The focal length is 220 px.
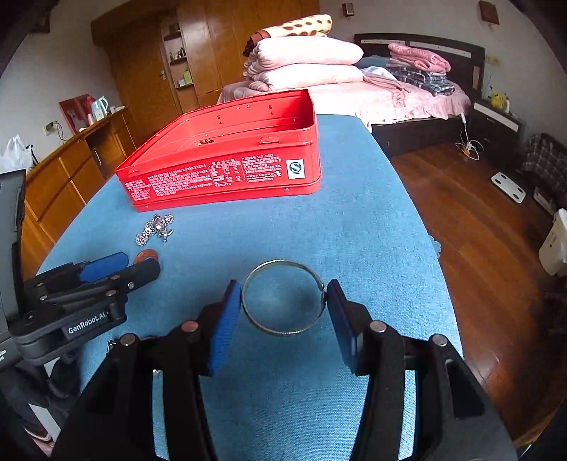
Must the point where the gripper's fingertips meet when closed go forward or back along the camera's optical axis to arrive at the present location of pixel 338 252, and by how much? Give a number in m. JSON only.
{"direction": "forward", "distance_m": 0.031}

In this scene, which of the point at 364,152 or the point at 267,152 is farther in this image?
the point at 364,152

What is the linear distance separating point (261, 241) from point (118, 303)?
12.0cm

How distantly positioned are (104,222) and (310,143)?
1.047 ft

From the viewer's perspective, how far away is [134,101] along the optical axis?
260.4 cm

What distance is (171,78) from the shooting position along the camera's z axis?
259.0 cm

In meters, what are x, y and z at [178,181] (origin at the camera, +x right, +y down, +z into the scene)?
(-0.114, -0.055, 0.211)

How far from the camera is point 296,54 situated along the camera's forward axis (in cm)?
85.5

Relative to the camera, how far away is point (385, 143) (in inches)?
44.26

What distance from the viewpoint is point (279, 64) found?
88.8 centimetres

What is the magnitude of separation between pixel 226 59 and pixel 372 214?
354.4 centimetres

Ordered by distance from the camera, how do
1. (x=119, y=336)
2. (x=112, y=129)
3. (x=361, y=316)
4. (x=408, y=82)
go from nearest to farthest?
(x=361, y=316), (x=119, y=336), (x=408, y=82), (x=112, y=129)

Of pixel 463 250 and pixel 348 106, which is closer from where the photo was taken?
pixel 463 250

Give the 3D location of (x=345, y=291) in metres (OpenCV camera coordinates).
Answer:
(0.040, 0.039, 0.137)

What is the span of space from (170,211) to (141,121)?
13.413 ft

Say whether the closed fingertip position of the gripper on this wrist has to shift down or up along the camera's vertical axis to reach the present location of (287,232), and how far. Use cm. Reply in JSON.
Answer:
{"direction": "up", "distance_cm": 3.7}

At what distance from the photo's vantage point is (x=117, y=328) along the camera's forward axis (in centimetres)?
13.2

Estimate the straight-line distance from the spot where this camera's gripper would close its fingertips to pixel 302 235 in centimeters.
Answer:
6.0

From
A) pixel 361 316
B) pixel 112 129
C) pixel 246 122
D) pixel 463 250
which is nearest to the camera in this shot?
pixel 361 316

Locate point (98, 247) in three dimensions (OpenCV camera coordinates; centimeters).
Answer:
(-25.2, 2.0, 21.4)

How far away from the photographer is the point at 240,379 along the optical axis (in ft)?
0.34

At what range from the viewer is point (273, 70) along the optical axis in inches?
36.50

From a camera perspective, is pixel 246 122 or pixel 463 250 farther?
pixel 463 250

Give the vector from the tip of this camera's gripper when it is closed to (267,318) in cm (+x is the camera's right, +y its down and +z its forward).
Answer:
(-1.2, 1.8, 0.0)

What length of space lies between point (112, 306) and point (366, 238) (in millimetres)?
184

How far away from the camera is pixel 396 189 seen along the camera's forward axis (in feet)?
0.67

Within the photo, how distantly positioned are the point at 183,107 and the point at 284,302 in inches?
150.50
